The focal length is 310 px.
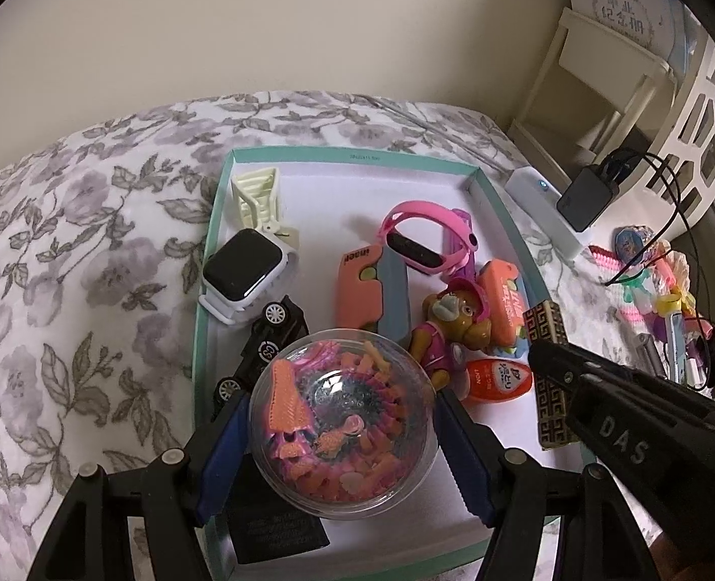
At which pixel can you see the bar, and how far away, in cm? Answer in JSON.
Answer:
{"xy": [555, 417], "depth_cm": 12.7}

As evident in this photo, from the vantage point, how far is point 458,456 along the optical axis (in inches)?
3.36

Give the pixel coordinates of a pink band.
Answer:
(418,238)

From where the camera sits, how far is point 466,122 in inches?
16.02

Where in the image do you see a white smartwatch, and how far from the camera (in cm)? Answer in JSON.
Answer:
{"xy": [243, 270], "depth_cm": 14.3}

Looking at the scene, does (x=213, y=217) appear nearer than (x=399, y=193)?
Yes

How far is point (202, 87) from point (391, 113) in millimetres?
266

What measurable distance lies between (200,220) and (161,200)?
5.1cm

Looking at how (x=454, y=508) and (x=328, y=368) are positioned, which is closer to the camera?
(x=328, y=368)

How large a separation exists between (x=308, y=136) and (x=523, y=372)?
0.292 metres

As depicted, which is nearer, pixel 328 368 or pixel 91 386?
pixel 328 368

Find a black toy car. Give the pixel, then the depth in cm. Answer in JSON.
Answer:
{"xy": [267, 345], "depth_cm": 14.1}

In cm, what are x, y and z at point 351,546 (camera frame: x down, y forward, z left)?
(13.1, 12.0, 0.1)

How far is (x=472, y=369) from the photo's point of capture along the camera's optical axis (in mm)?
163

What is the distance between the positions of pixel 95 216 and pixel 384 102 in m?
0.378

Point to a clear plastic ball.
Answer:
(339, 422)

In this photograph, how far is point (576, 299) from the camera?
0.823 feet

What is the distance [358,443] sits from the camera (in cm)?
9.7

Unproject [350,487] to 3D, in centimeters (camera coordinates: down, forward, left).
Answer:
(6.6, 8.9, 0.2)

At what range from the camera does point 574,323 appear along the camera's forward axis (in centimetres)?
23.3

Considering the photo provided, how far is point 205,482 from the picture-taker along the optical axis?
6.2 centimetres

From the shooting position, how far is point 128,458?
12.0 cm

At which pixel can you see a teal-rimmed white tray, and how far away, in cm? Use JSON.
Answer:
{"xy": [368, 156], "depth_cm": 25.4}
